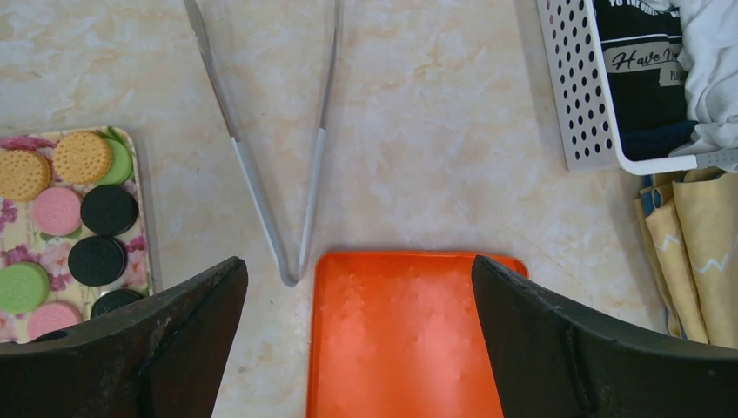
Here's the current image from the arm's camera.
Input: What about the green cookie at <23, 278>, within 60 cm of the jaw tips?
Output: yes
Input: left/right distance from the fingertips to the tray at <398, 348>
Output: right 32 mm
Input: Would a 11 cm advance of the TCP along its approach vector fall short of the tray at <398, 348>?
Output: no
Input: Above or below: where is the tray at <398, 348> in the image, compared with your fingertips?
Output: below
